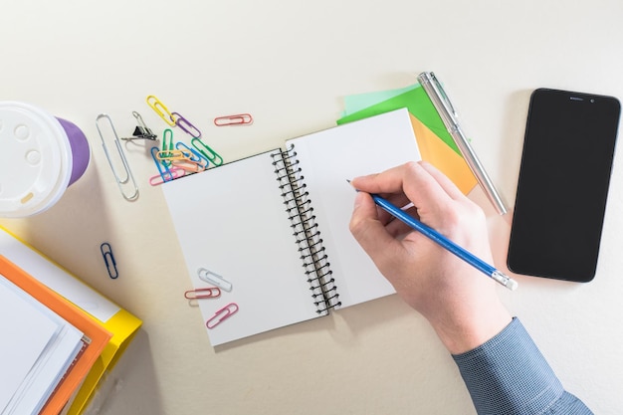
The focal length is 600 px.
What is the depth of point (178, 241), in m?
0.50
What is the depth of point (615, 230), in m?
0.49
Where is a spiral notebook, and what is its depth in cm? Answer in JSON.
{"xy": [286, 228], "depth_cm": 49.7}
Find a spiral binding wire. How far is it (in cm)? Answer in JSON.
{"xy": [305, 230], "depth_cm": 49.7}
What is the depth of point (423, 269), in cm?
41.8
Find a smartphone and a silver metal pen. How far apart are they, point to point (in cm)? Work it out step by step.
Smartphone: pixel (562, 184), depth ~ 49.1 cm
Silver metal pen: pixel (459, 136), depth ~ 48.6 cm
Difference in the image plane ~ 9.4 cm
Depth difference = 49.1 - 48.6 = 0.5 cm
Total distance = sqrt(difference in the image plane**2 + depth difference**2) = sqrt(9.4**2 + 0.5**2) = 9.4 cm
